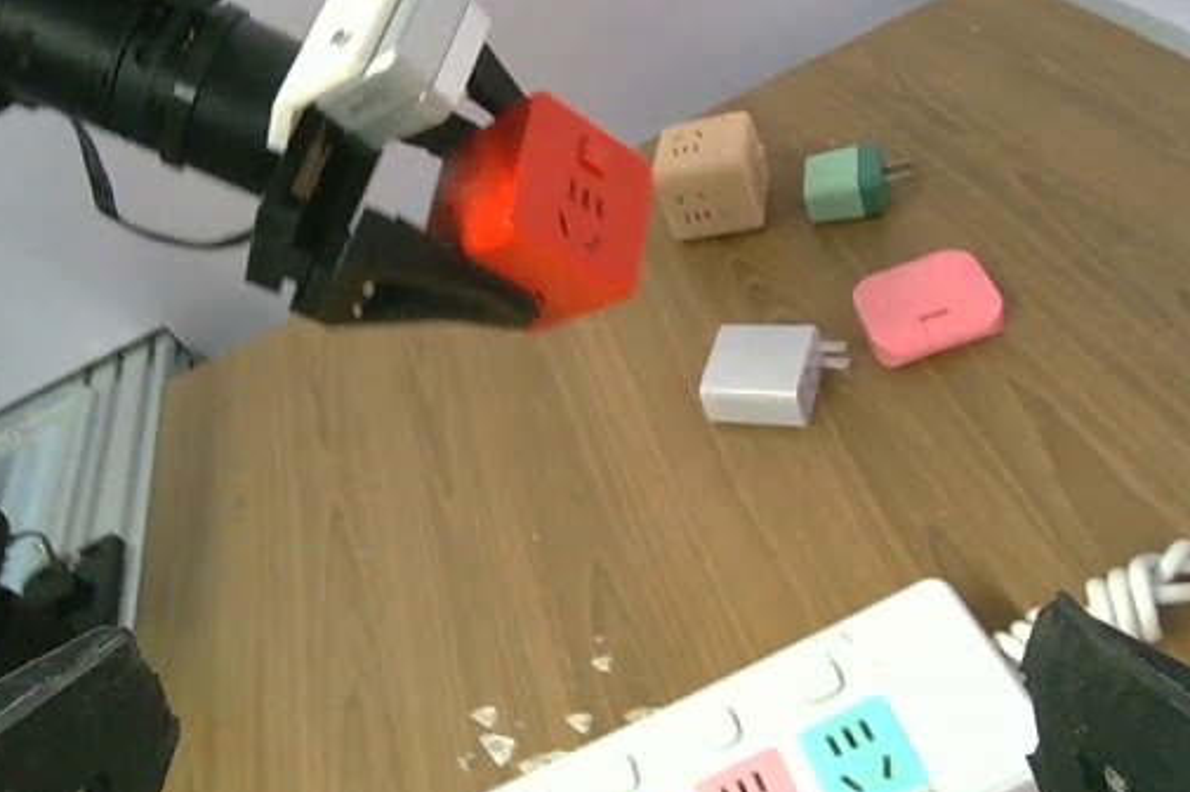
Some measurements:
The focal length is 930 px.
Question: Relative to the green plug, does the red plug cube seen at 545,196 belong to the background or the foreground of the shot?
Answer: The foreground.

Question: If a depth image from this camera shows near things brighter, would the red plug cube seen at 545,196 appear darker than the white charger?
Answer: No.

Question: With a gradient filter shading the lower part of the frame, which of the white charger or the green plug receives heavier shading?
Answer: The white charger.

Question: If the white charger should be pushed away from the red plug cube seen at 545,196, do the fingers go on its right or left side in the camera image?
Answer: Left.

Question: To move the green plug farther from the frame's centre, would a right or left pan of the camera help?
Answer: Left.

Question: If the red plug cube seen at 545,196 tows the green plug behind it, which way is the pair heading in the image, right or left?
Answer: Left.

